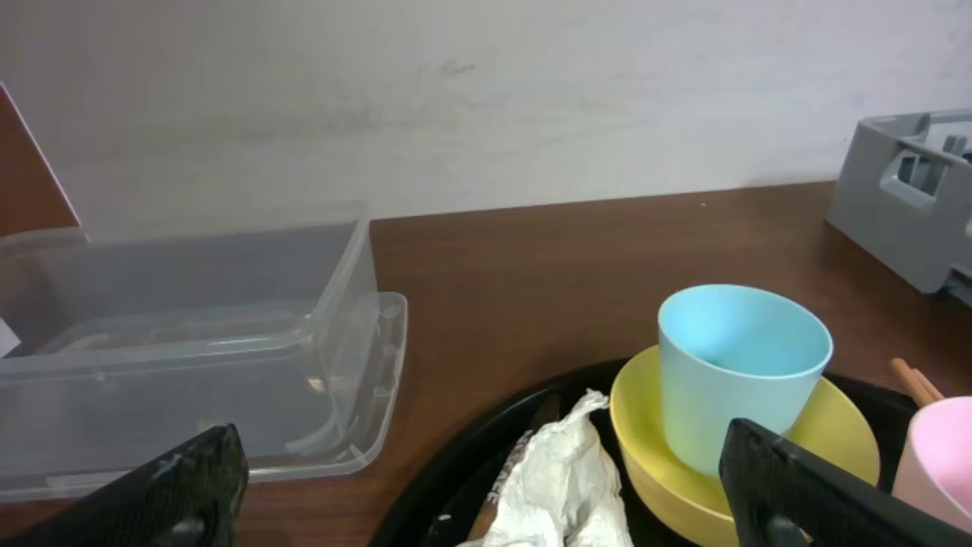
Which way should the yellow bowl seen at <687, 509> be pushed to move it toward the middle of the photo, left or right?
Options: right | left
left

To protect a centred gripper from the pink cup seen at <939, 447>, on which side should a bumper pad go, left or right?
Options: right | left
right

